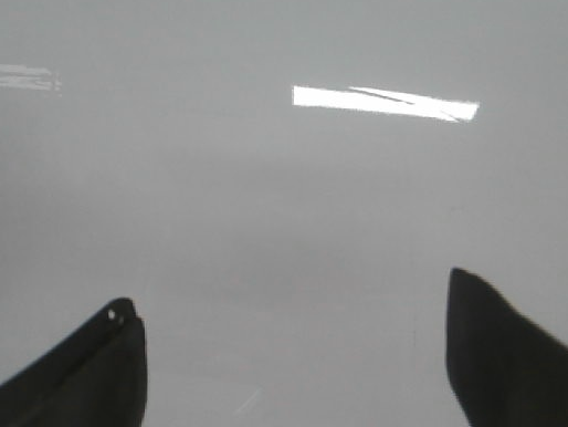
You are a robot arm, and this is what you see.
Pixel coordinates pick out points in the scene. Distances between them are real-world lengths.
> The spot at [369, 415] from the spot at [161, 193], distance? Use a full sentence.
In the real scene, the spot at [369, 415] and the spot at [161, 193] are separated by 0.218 m, point to point.
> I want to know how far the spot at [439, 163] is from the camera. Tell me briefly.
The depth of the spot at [439, 163] is 0.380 m.
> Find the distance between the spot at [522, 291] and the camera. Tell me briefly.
The depth of the spot at [522, 291] is 0.378 m.
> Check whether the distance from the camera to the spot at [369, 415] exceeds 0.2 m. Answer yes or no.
Yes.
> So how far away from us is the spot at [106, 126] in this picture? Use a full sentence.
The estimated depth of the spot at [106, 126] from the camera is 0.404 m.
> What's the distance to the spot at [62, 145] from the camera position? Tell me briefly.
The camera depth at the spot at [62, 145] is 0.408 m.
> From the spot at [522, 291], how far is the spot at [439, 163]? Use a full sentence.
Taking depth into account, the spot at [522, 291] and the spot at [439, 163] are 0.104 m apart.
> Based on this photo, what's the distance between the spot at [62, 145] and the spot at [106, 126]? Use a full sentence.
The spot at [62, 145] and the spot at [106, 126] are 0.037 m apart.
